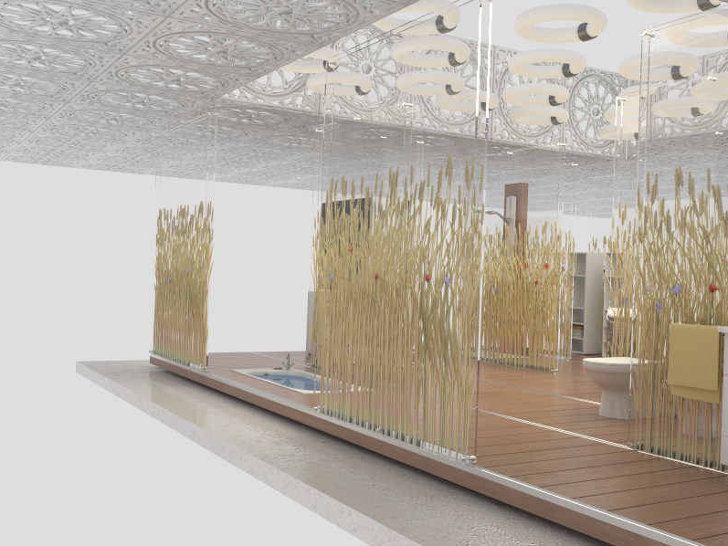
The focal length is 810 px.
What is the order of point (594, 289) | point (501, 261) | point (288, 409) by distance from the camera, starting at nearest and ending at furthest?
point (288, 409)
point (501, 261)
point (594, 289)

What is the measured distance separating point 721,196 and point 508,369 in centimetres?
509

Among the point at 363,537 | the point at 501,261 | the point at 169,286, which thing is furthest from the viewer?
the point at 501,261

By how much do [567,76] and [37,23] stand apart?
4.69m

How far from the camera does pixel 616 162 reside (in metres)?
6.81

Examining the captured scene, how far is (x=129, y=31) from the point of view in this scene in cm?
608

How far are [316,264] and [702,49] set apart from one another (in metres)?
4.90

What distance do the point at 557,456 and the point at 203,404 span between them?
352cm

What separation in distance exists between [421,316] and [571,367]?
18.2 ft

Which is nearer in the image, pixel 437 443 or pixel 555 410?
pixel 437 443

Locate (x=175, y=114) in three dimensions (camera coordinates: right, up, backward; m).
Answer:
(-2.16, 1.82, -9.28)

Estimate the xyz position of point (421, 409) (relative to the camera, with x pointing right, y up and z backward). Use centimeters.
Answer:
(34, -81, -478)

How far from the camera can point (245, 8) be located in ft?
17.9

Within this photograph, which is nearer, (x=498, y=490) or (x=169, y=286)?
(x=498, y=490)

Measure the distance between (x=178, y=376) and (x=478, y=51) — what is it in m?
5.73

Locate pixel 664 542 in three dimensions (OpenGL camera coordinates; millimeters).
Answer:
(1225, -1101, -3312)

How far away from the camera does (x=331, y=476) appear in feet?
15.6

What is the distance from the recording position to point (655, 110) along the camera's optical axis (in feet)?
16.2

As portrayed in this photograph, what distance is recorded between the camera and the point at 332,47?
9.12 meters

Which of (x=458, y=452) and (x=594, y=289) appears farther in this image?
(x=594, y=289)

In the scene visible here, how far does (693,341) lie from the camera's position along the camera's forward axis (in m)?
4.52

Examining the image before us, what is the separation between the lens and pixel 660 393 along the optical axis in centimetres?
484

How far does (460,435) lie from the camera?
4454 mm
